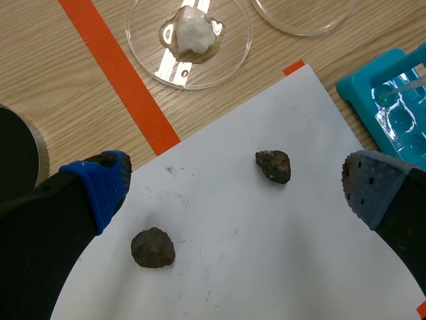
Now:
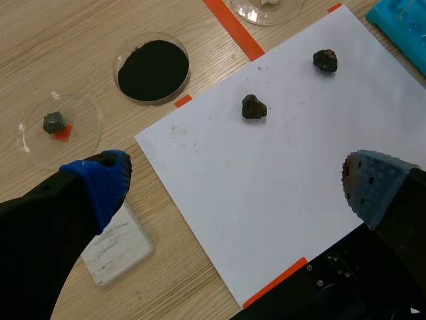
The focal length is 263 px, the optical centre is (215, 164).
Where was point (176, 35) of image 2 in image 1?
[25, 96]
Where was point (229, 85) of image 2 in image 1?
hidden
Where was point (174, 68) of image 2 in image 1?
[17, 165]
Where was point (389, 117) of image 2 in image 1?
[358, 254]
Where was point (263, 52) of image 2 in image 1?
[178, 139]
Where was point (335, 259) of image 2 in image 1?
out of view
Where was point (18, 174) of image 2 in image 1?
out of view
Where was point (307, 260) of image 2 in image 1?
out of view
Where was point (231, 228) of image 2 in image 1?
out of view
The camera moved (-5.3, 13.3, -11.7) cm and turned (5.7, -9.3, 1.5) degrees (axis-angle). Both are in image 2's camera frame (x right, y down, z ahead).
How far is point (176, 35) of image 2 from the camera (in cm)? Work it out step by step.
Same point in image 1: (25, 96)
Lens distortion: small
With the camera's turn undone = (25, 96) rotated by (-5.7, 9.3, -1.5) degrees = (85, 132)
Disparity in y = 132 - 35 = 97 px
Pixels from centre = 132 - 164 = -32 px
Depth = (focal length * move down - pixels from centre * move ahead) / disparity = (263 * 13.3 - (-32) * (-11.7)) / 97 = (3497.9 - 374.4) / 97 = 3123.5 / 97 = 32.2 cm
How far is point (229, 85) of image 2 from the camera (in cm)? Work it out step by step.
Same point in image 1: hidden, so can't triangulate
Depth by eye ≈ 29.9 cm
